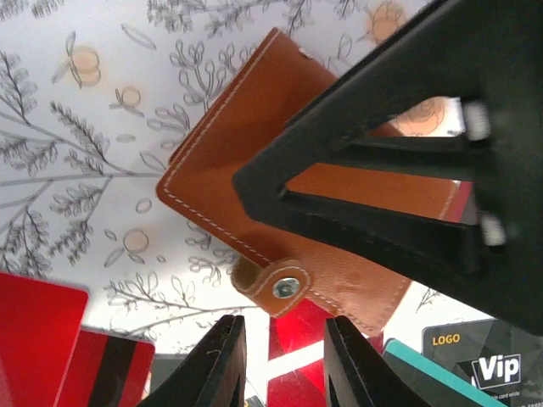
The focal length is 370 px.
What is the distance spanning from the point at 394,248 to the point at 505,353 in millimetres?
150

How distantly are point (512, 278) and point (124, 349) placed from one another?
13.2 centimetres

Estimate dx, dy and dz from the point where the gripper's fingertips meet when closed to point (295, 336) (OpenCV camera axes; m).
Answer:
(0.006, 0.023, 0.063)

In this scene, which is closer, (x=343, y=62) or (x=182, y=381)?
(x=182, y=381)

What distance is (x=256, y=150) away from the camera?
0.138 metres

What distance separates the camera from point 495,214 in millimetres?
67

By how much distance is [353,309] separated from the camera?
15.0cm

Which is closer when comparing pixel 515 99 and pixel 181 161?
pixel 515 99

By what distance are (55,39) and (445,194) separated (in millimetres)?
166

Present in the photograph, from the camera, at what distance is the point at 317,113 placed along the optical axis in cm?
7.7

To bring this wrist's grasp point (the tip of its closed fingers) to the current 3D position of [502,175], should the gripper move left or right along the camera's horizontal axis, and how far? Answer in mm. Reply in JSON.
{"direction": "right", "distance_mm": 35}

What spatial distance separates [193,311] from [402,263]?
0.308ft

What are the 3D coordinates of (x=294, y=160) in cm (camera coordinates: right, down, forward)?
(0.6, -1.0, 8.7)

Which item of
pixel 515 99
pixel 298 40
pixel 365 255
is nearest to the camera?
pixel 515 99

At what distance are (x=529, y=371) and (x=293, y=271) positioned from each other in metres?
0.152

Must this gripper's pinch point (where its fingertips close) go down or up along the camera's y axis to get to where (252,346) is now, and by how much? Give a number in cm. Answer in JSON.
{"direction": "down", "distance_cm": 2.6}

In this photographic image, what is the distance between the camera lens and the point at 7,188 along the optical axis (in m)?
0.132

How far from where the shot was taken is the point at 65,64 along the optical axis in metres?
0.135

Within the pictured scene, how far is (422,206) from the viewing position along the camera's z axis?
6.10 inches

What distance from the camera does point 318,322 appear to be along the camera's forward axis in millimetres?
160

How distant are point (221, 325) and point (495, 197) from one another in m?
0.063

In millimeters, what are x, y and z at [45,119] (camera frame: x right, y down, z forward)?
(-82, -31, 134)

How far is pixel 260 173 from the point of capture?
3.75 inches

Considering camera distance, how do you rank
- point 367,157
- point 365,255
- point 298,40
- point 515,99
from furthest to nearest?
point 298,40 > point 367,157 > point 365,255 > point 515,99

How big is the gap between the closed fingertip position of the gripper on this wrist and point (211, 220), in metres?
0.055

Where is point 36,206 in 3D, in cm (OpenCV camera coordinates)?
(-8.5, 0.1, 13.4)

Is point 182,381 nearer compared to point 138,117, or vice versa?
point 182,381
